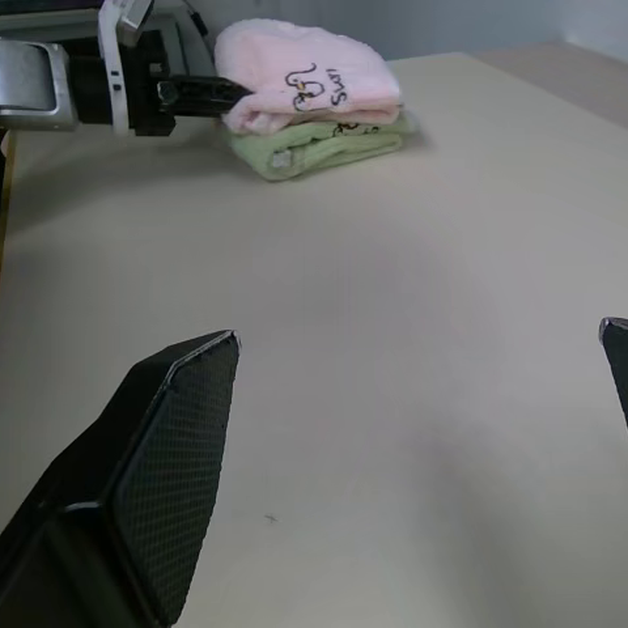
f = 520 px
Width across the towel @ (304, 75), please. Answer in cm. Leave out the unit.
14.1

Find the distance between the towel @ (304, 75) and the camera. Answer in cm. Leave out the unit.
44.4

